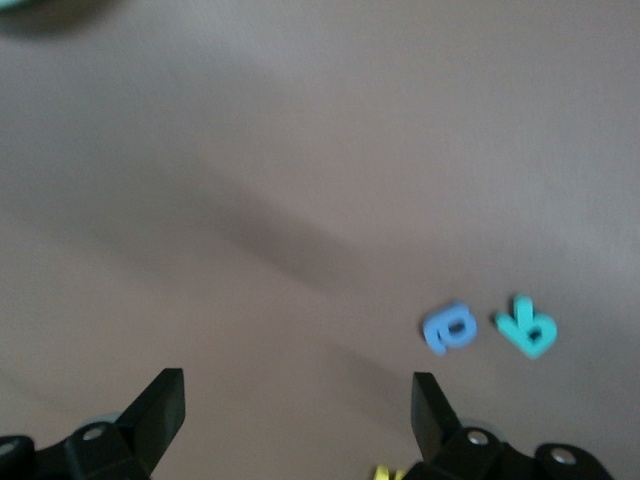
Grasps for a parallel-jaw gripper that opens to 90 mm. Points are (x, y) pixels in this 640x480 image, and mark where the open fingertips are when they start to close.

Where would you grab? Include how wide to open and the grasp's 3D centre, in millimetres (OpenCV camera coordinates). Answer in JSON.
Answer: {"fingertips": [[486, 349], [566, 298]], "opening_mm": 58, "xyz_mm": [130, 51, 247]}

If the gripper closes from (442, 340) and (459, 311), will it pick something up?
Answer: No

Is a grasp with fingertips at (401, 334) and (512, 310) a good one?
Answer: No

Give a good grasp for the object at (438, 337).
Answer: [[434, 295], [462, 355]]

